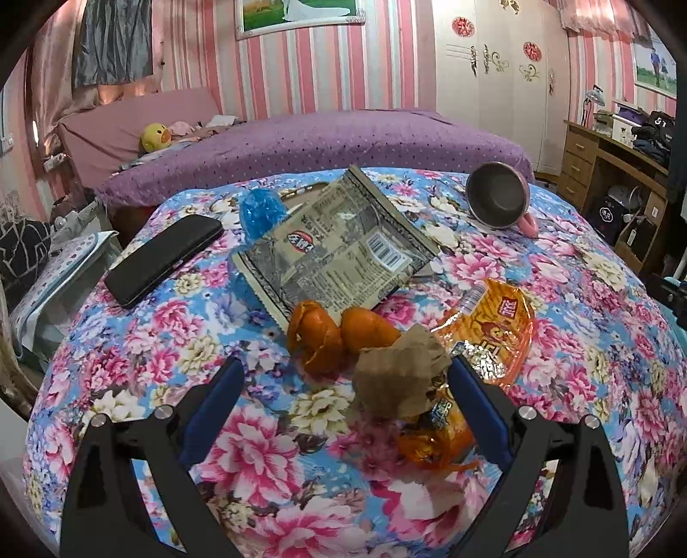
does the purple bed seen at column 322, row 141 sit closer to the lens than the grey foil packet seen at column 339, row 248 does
Nope.
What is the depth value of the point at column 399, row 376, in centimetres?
10.4 cm.
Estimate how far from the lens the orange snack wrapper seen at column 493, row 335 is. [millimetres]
159 mm.
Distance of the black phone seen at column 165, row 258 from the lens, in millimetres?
237 mm.
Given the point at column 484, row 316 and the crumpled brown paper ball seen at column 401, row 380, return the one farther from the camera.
The point at column 484, row 316.
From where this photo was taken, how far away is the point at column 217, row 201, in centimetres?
35.7 cm.
